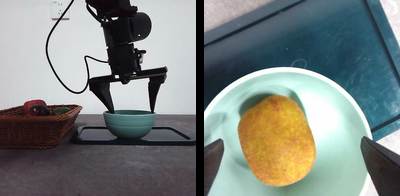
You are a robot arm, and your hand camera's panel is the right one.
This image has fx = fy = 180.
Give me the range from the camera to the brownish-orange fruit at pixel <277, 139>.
14 cm
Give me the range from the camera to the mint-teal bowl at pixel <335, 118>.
17 cm
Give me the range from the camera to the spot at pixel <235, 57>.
17 cm
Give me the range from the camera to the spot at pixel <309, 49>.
18 cm
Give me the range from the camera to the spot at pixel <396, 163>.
9 cm
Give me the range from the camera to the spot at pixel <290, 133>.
14 cm
